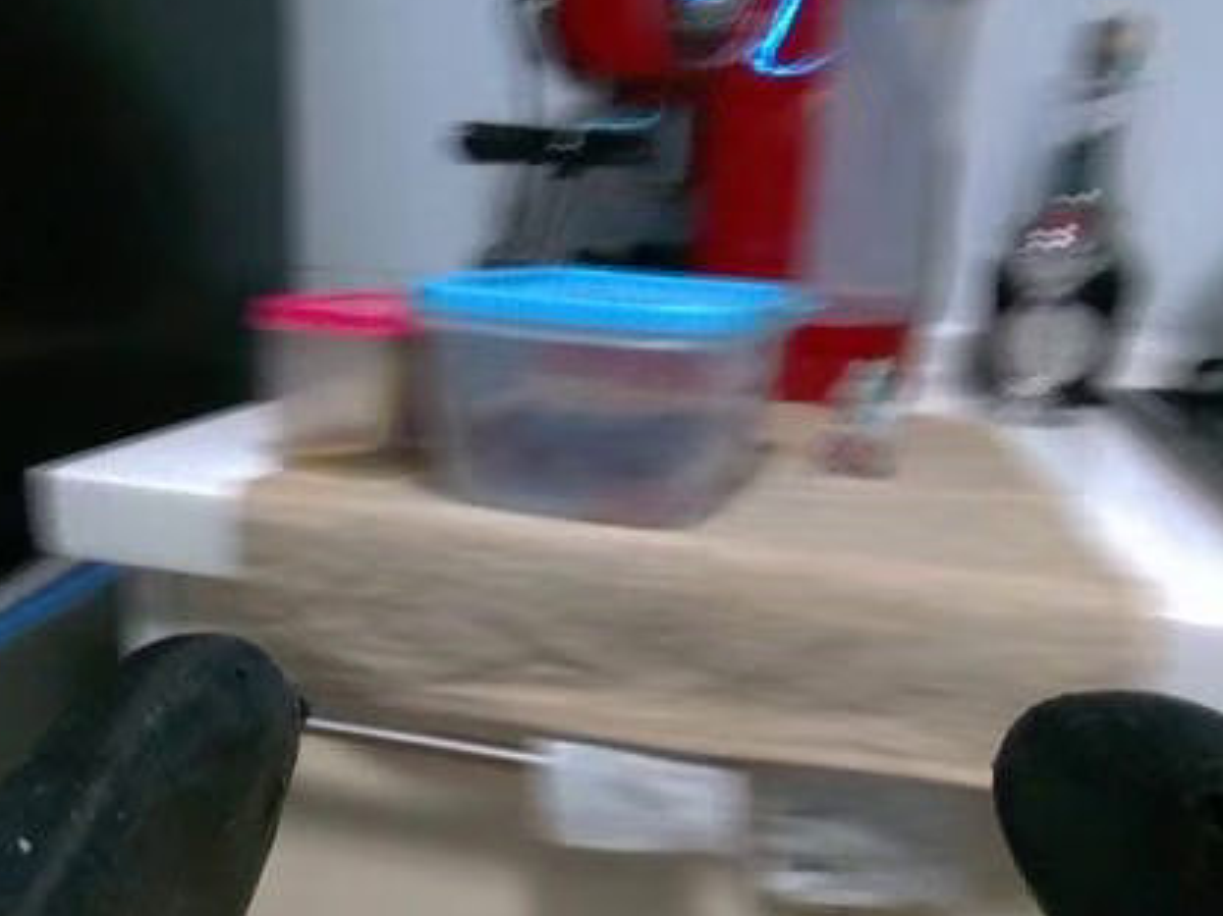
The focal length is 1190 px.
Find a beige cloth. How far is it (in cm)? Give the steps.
Pixel: (844, 622)
Edges: (246, 539), (1145, 618)
Apparent span = √((1145 − 246)² + (618 − 539)²) = 902 px
True span ≈ 32.1 cm
Depth = focal length × true span ÷ apparent span = 1190 × 32.1 ÷ 902 = 42.3 cm
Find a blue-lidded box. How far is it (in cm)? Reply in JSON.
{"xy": [602, 393], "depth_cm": 41.1}
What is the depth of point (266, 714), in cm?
9.3
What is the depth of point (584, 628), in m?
0.43
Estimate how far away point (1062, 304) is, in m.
0.74
